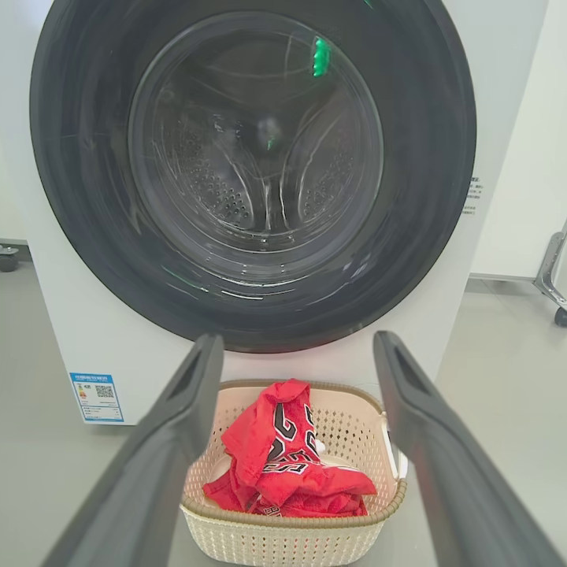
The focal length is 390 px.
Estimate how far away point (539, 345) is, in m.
0.876
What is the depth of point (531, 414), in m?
0.671
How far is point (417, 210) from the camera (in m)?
0.437
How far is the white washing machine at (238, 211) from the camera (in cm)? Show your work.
Real size ~ 54.6 cm
Endpoints: (22, 211), (485, 211)
Size in pixels = 485 - 22 = 463 px
Distance = focal length * real size / size in pixels = 390 * 54.6 / 463 = 46.0 cm
